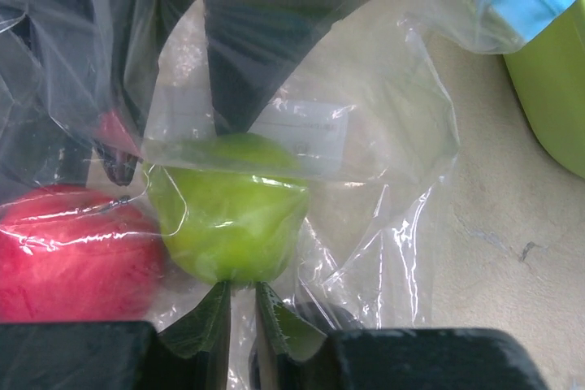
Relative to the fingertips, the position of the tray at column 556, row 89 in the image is higher.
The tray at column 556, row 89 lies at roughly 15.3 centimetres from the camera.
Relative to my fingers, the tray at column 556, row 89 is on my right.
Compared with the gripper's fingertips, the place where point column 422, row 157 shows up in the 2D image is higher.
